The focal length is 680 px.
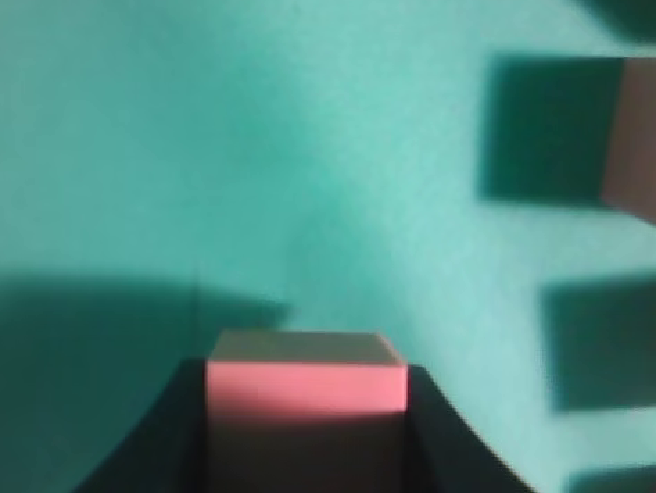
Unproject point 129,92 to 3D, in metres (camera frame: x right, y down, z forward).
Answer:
(-0.041, -0.032, 0.140)

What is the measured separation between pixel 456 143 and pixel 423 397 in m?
0.06

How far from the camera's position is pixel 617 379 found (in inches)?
6.22

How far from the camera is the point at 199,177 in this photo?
144mm

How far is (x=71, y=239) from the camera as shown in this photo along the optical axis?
0.15 metres

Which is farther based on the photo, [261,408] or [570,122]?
[570,122]

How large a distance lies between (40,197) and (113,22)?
40 mm

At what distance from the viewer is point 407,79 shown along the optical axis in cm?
14.0

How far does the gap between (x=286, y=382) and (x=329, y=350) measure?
1.5cm

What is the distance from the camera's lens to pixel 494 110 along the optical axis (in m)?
0.14

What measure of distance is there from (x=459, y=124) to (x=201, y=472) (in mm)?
89

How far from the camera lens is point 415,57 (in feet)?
0.46

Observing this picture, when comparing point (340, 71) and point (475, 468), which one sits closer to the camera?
point (475, 468)

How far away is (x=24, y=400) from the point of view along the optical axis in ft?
0.51

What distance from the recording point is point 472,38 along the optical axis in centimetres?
13.9

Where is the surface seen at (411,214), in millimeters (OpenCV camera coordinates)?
(18, -7, 147)

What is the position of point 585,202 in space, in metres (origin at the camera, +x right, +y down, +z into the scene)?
(0.055, -0.010, 0.148)

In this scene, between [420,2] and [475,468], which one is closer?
[475,468]

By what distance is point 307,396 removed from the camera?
104mm
